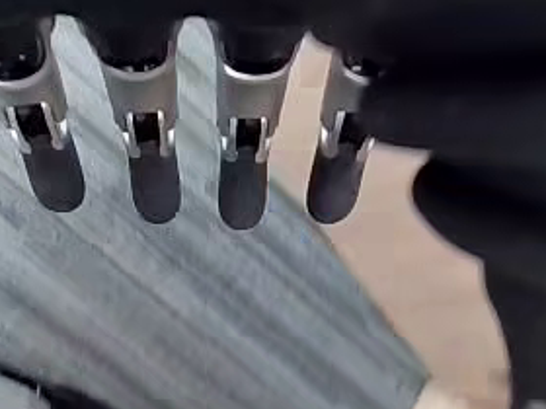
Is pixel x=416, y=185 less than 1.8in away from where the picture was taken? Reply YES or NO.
NO
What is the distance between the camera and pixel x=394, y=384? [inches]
roughly 27.1in
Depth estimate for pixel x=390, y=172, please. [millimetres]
roughly 510mm
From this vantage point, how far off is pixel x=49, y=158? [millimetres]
roughly 154mm
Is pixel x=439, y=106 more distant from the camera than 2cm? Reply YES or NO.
YES
